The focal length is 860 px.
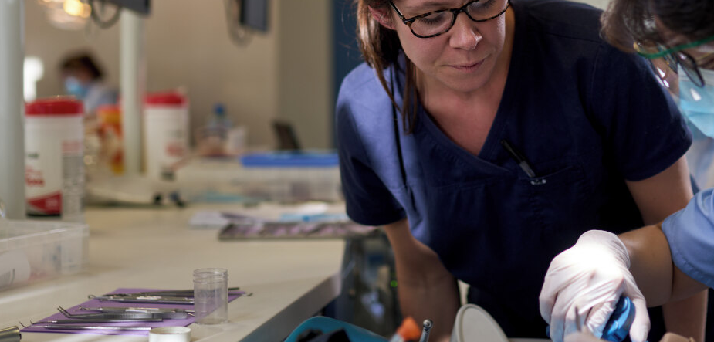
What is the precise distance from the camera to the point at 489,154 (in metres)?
1.47

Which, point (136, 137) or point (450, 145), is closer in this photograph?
point (450, 145)

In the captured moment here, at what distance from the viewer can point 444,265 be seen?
1.64 metres

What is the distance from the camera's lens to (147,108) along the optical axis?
10.6 ft

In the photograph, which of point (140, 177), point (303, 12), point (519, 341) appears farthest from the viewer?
point (303, 12)

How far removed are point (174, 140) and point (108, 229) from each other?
101cm

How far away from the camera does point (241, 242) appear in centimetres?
202

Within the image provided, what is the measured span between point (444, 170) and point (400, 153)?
93mm

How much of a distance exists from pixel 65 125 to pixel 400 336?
4.60ft

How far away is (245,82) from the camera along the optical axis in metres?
6.12

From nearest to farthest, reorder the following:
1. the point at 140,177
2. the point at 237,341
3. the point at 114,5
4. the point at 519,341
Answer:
1. the point at 237,341
2. the point at 519,341
3. the point at 114,5
4. the point at 140,177

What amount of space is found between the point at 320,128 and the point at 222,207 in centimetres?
376

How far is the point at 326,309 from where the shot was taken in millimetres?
1746

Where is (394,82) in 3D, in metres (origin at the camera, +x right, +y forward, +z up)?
(0.07, 1.54, 0.16)

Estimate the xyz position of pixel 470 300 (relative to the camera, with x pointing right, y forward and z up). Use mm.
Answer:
(237, 1784, -270)

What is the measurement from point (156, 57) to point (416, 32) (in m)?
5.20

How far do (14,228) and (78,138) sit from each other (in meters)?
0.47

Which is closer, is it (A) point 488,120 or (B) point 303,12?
(A) point 488,120

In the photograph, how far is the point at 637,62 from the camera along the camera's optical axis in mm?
1392

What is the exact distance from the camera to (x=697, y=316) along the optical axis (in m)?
1.47

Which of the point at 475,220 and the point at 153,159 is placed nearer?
the point at 475,220

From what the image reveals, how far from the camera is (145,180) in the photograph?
3.01m

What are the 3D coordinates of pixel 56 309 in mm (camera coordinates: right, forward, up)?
(-452, 1345, -208)
